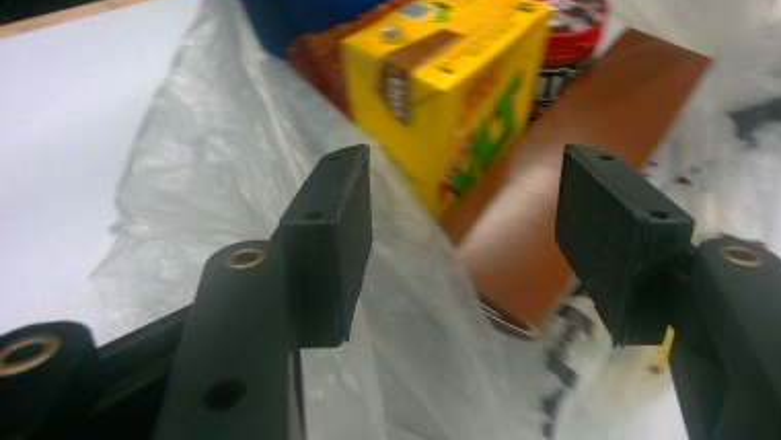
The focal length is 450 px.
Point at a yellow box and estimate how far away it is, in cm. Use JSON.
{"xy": [459, 75], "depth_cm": 12.8}
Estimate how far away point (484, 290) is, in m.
0.144
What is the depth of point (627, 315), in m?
0.081
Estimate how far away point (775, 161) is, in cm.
26.6
